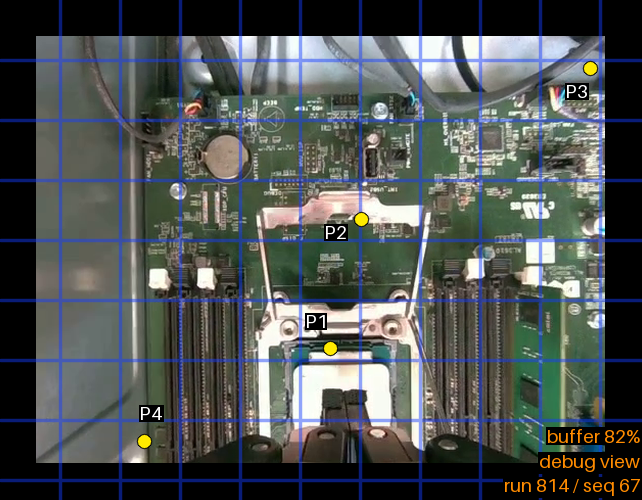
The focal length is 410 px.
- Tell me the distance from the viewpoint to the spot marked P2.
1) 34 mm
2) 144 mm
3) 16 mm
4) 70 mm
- 2
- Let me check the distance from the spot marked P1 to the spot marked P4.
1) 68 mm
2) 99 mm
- 2
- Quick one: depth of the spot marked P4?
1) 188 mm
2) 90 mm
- 1
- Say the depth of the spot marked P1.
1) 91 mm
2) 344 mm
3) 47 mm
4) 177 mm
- 4
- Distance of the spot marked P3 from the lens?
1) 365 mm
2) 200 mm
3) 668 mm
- 2
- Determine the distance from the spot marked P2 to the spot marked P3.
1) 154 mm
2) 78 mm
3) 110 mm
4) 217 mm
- 1
